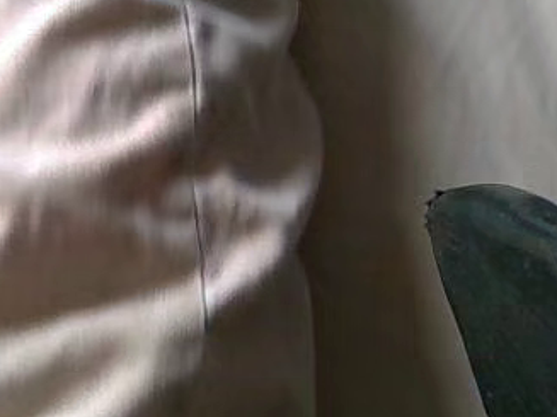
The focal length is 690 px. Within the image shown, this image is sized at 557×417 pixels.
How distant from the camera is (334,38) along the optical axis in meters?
0.318

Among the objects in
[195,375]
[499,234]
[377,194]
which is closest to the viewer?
[499,234]

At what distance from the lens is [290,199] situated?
0.201 meters

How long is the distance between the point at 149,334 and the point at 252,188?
5.2 centimetres

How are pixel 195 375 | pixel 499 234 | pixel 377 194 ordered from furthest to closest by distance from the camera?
pixel 377 194 → pixel 195 375 → pixel 499 234

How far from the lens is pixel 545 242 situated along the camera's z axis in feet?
0.263

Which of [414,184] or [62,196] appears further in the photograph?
[414,184]

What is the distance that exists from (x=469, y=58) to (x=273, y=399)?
7.96 inches

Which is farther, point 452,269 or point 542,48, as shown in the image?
point 542,48

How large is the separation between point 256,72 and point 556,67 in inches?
6.79

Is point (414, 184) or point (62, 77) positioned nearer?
point (62, 77)

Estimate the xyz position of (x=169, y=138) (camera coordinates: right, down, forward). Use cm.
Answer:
(-2.9, -1.8, 17.6)

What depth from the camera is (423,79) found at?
0.317 m

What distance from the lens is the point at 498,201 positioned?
0.306 feet

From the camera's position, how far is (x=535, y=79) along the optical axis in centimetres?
31.6

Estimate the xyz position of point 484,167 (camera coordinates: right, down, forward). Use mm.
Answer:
(88, -18, 305)

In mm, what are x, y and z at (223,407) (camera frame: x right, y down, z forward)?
(-13, 47, 165)

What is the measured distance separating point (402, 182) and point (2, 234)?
185 millimetres

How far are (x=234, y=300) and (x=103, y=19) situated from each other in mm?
86

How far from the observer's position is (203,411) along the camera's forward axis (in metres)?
0.159

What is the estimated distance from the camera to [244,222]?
0.588ft

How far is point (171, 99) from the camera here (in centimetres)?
17.9

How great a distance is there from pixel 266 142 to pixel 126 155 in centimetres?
4.6
